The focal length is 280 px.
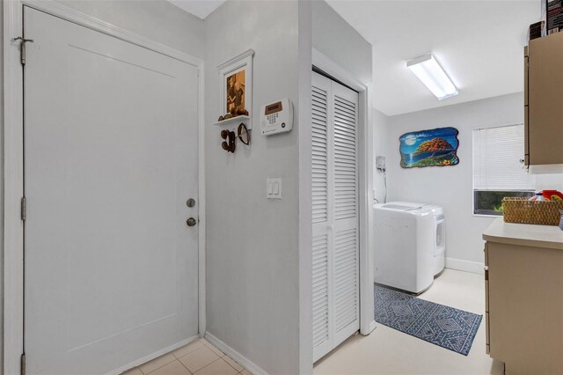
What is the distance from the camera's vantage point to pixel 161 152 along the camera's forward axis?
1.88 m

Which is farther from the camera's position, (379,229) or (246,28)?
(379,229)

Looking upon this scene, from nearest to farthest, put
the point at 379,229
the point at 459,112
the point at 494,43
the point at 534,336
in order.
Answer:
the point at 534,336 < the point at 494,43 < the point at 379,229 < the point at 459,112

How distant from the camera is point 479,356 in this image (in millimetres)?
1933

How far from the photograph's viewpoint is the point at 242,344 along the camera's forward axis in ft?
5.85

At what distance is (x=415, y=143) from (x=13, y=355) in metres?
4.66

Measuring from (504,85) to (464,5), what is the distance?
1.93 metres

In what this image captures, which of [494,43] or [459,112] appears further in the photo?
[459,112]

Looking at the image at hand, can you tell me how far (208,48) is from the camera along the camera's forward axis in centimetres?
207

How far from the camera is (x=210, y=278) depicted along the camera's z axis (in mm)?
2037

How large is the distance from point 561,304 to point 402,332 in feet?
3.60

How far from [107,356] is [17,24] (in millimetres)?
1842

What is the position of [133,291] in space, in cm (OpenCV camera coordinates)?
(-94, 66, 175)

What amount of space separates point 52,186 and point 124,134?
47 centimetres

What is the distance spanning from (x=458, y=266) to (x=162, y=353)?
3853 millimetres

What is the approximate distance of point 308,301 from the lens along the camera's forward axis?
4.98 feet

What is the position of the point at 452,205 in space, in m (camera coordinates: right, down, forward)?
(2.43, 0.26, 3.94)

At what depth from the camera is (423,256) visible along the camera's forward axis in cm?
306

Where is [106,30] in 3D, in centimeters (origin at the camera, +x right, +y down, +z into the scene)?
(-103, -93, 163)

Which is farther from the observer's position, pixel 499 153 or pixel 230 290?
pixel 499 153

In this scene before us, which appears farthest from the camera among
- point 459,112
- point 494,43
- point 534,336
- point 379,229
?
point 459,112

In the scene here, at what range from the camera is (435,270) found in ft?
11.3

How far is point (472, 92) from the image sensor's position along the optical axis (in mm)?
3441
